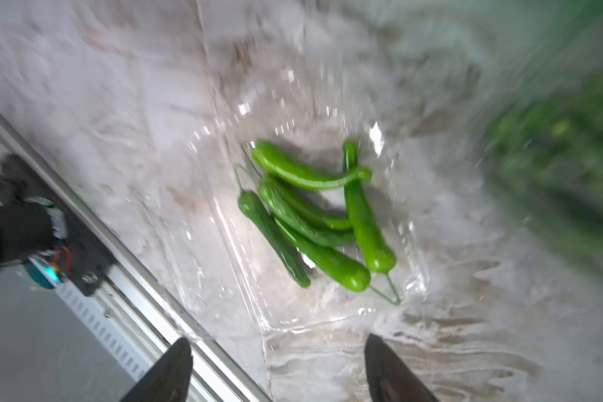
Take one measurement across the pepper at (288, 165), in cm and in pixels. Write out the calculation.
Physical size ≈ 8.7 cm
Endpoints: (252, 155), (350, 182)
Size in the image = sqrt((350 - 252)^2 + (182 - 155)^2) = 102 px
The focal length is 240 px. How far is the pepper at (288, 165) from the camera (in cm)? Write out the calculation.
Distance from the camera = focal length * physical size / size in the image = 240 * 8.7 / 102 = 20.5 cm
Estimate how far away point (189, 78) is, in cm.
24.3
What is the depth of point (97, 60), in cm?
26.7
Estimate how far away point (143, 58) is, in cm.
25.3
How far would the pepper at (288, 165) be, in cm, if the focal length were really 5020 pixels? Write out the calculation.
Distance from the camera = focal length * physical size / size in the image = 5020 * 8.7 / 102 = 428.2 cm
